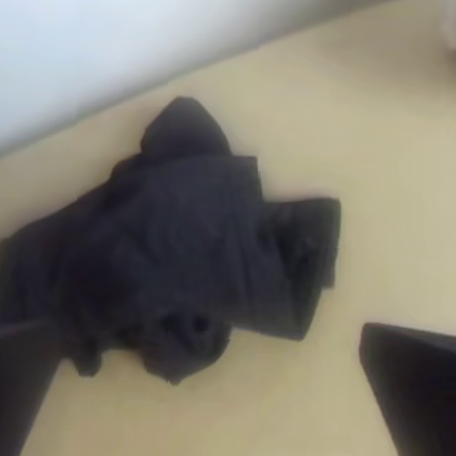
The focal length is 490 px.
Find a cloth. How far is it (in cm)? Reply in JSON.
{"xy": [173, 261], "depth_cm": 37.5}
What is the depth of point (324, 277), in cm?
34.5
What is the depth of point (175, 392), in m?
0.361
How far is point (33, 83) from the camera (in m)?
0.706
